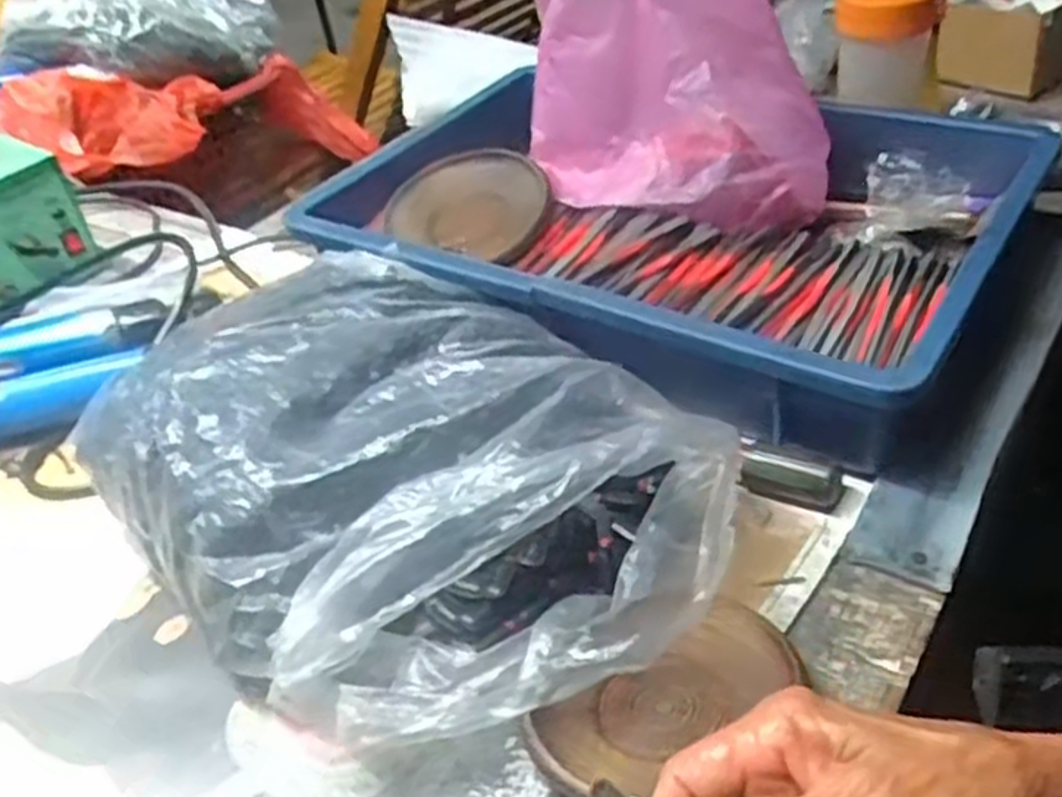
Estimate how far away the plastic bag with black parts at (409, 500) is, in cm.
50.1
